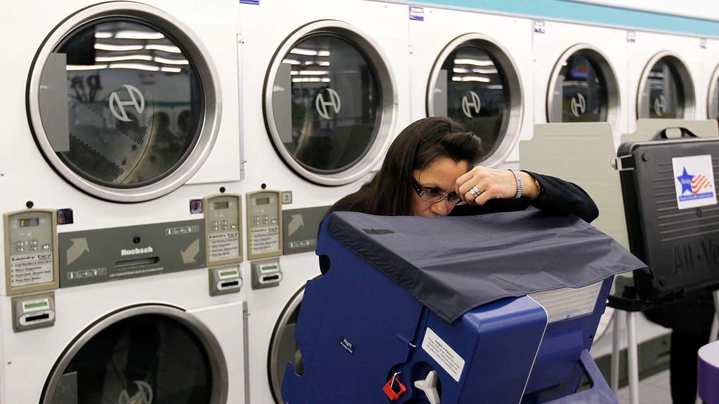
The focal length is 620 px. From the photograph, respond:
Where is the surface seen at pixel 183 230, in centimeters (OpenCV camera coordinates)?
(-69, 11, 243)

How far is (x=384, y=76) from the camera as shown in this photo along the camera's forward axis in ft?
9.77

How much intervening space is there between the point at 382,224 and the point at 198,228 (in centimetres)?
151

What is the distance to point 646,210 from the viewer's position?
7.32 feet

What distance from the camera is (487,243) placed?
1.08 meters

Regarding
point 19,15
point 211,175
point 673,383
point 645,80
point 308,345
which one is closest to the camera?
point 308,345

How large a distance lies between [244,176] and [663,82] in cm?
346

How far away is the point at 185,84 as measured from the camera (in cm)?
248

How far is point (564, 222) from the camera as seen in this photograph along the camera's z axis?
1278mm

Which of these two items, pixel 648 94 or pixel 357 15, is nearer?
pixel 357 15

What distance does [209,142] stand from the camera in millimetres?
2463

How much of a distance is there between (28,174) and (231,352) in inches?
41.7

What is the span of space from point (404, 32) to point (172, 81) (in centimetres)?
115

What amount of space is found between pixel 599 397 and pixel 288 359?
1976mm

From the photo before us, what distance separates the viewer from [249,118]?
101 inches

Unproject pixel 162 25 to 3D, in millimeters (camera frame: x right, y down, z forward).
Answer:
(-751, -674, 2355)

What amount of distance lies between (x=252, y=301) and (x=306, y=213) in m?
0.45

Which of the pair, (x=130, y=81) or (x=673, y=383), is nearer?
(x=130, y=81)

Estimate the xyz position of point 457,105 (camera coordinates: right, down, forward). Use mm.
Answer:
(541, -533, 3408)

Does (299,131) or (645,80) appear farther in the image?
(645,80)

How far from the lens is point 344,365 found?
1.07 metres

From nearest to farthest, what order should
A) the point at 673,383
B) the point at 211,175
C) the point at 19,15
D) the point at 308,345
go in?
the point at 308,345 → the point at 19,15 → the point at 211,175 → the point at 673,383

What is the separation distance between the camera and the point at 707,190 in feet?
7.93
